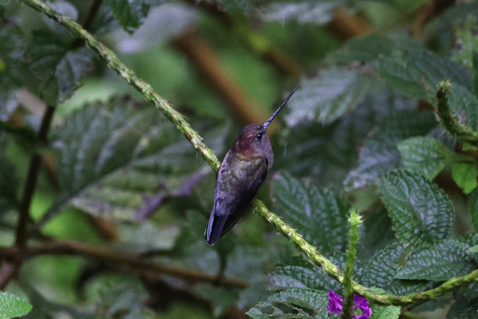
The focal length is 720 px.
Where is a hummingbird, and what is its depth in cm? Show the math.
Pixel: (239, 177)
Edges: (210, 243), (297, 85)
Span in the image = √((297 - 210)² + (243 - 85)²) = 180 px
Physical span ≈ 10.5 cm
Distance = focal length · physical span / span in the image = 720 · 10.5 / 180 = 42.0 cm
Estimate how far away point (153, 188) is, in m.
0.575
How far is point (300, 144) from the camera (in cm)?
60.5
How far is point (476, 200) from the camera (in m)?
0.421
